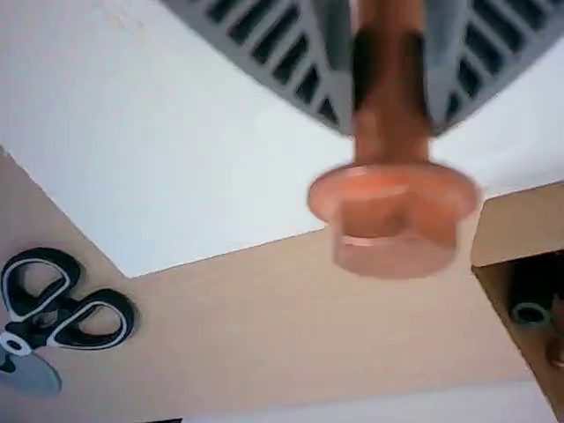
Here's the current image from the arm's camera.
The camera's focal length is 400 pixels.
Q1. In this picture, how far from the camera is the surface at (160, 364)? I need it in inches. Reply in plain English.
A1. The depth is 12.3 inches.

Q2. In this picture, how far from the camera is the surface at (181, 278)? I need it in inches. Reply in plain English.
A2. The depth is 12.1 inches.

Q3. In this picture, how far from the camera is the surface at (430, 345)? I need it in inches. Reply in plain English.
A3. The depth is 13.4 inches.

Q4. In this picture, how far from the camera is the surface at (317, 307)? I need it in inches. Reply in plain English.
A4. The depth is 12.9 inches.

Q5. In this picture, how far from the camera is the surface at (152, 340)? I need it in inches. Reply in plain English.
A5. The depth is 12.0 inches.

